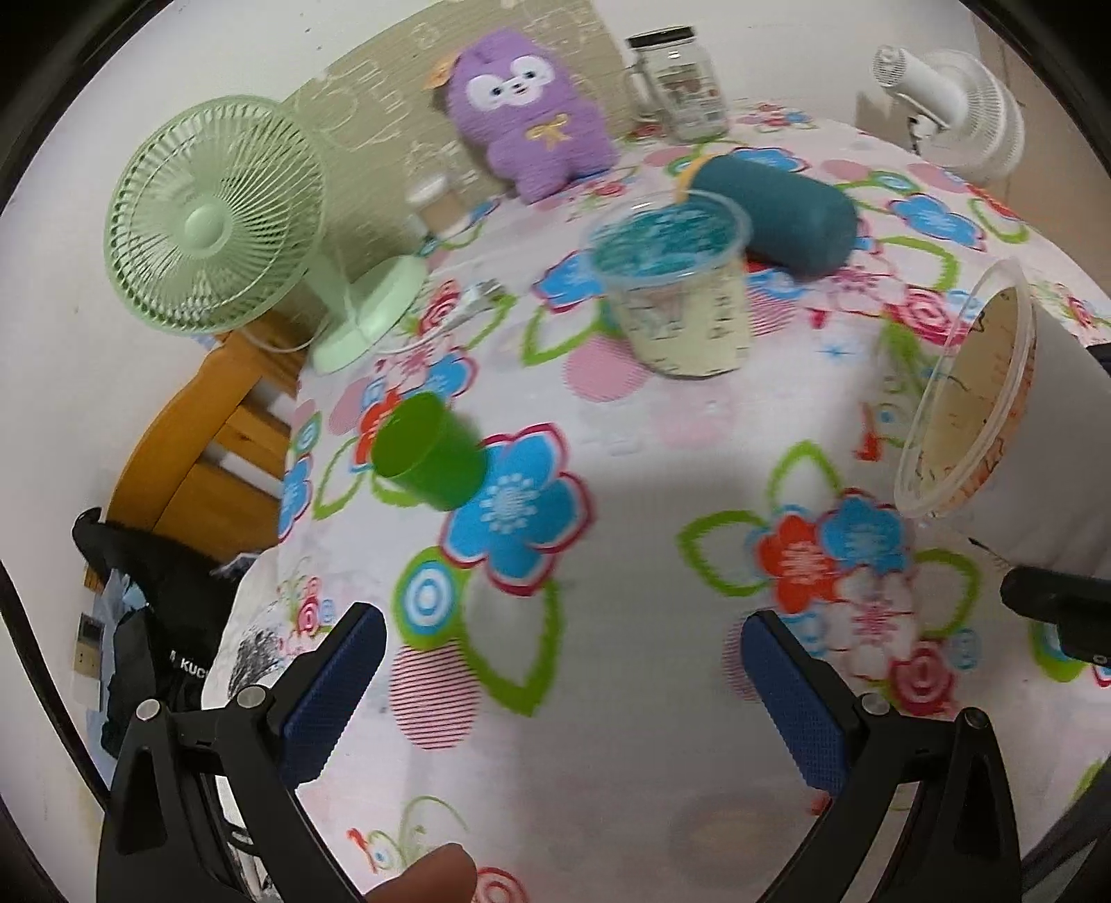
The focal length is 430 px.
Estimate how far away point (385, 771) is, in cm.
17.8
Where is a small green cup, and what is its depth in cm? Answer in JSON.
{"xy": [428, 459], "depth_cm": 20.1}
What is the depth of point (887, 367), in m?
0.160
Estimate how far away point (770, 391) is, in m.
0.185
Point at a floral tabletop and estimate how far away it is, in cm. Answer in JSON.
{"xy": [625, 528], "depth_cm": 18.7}
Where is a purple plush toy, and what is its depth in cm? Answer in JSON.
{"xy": [532, 122], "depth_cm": 31.7}
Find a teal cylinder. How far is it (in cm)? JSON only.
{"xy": [771, 212], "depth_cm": 17.9}
